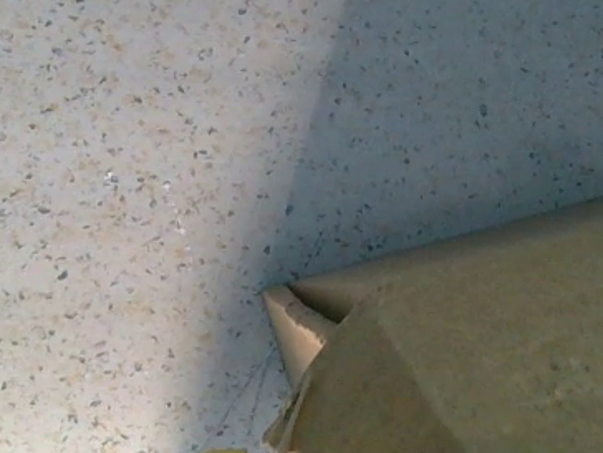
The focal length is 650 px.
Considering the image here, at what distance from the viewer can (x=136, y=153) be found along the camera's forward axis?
257 millimetres

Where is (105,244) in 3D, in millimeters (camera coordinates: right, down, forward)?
(-76, 7, 255)

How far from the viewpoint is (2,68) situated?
0.824 ft

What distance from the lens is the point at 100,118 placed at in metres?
0.256

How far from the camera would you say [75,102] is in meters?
0.255

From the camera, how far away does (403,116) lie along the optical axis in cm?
27.3

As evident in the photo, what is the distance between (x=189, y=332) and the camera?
0.848ft

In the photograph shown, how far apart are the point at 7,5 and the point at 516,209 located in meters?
0.220

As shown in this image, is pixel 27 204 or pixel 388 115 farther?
pixel 388 115

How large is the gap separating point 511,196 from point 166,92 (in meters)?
0.151

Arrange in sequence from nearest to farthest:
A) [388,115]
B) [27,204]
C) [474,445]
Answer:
[474,445]
[27,204]
[388,115]

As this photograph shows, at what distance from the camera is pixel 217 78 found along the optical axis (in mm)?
262

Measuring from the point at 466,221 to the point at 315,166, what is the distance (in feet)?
0.228

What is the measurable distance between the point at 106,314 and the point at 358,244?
0.104 metres

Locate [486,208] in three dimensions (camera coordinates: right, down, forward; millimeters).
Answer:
(80, -8, 277)

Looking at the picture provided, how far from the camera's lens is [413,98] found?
0.897 feet

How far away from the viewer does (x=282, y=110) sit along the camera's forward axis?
26.5cm

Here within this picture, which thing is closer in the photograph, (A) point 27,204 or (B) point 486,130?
(A) point 27,204

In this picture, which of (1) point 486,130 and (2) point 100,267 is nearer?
(2) point 100,267

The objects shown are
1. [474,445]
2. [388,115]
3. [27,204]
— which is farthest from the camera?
[388,115]

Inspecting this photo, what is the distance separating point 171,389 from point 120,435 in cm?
2.7

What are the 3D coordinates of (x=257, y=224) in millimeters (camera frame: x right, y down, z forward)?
(-18, 0, 263)

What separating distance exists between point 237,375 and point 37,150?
117 millimetres
